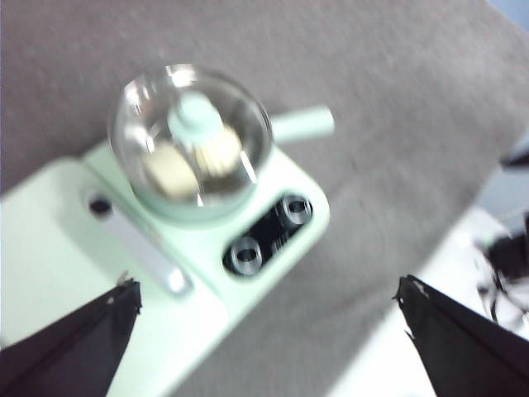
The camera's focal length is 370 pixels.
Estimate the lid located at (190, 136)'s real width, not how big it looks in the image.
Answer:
Around 15.3 centimeters.
